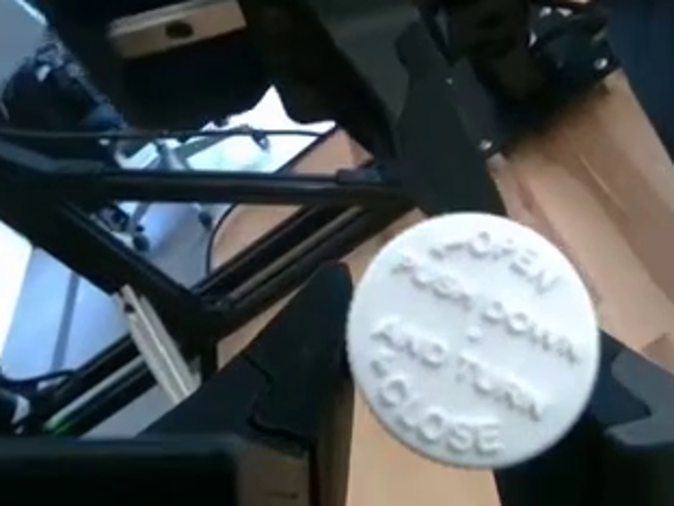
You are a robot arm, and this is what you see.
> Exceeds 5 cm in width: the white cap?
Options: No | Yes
No
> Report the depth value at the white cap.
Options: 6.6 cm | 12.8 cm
6.6 cm
